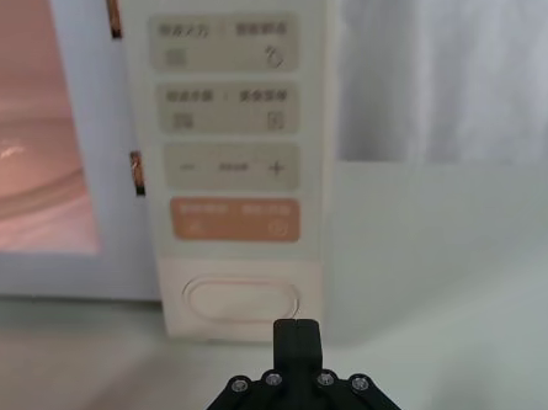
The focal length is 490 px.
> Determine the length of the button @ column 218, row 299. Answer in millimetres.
57 mm
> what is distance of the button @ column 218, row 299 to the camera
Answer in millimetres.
243 mm
